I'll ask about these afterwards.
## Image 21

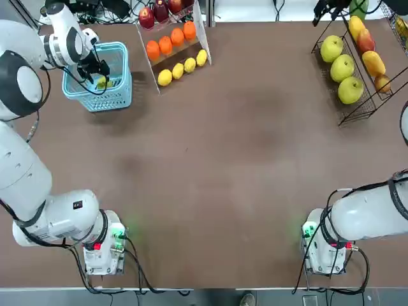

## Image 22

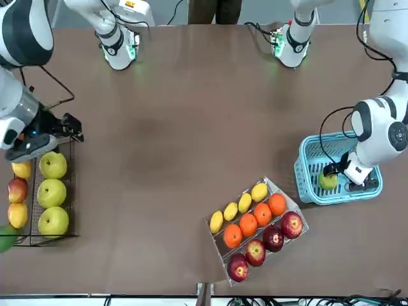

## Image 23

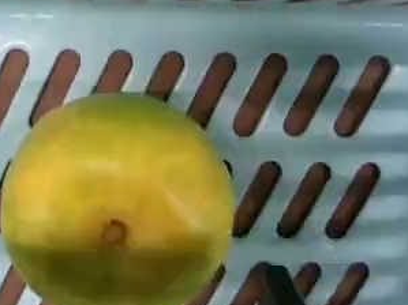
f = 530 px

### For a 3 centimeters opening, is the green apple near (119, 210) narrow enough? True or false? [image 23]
false

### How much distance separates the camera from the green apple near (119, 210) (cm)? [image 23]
The camera is 16.7 centimeters from the green apple near (119, 210).

